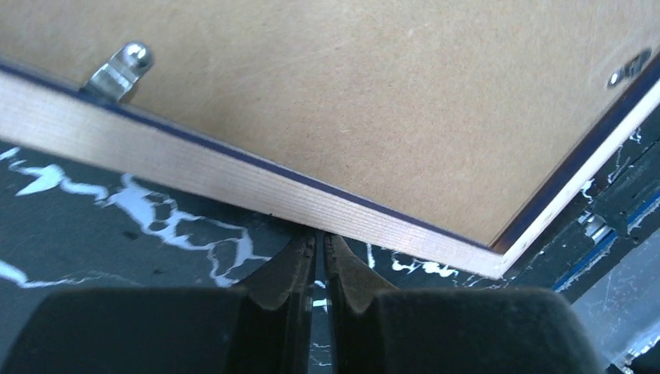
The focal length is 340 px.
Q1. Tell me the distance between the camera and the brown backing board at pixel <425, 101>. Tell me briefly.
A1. Depth: 13.6 cm.

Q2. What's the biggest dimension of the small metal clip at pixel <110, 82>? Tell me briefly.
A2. It measures roughly 2.0 cm.

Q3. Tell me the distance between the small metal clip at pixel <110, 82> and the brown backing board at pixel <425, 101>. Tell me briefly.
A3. Around 11.0 cm, point to point.

